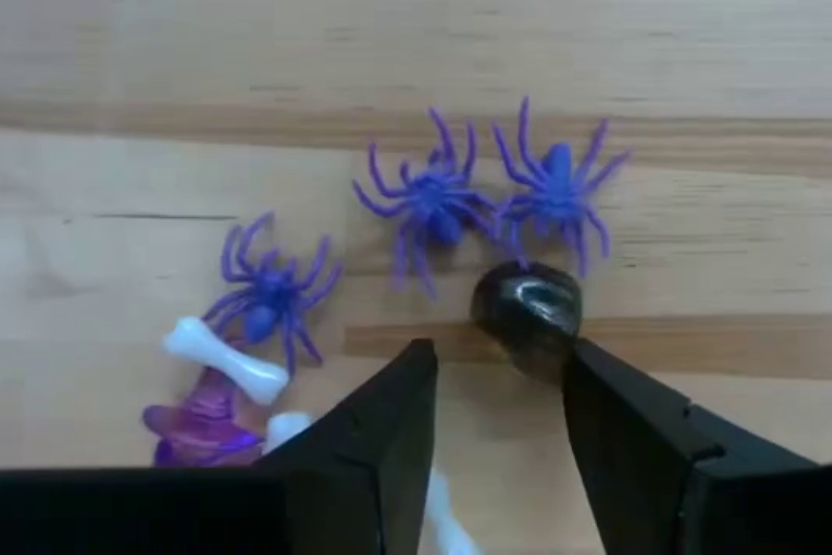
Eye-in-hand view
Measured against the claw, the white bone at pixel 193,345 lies left.
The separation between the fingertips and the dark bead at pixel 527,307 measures 15 millimeters.
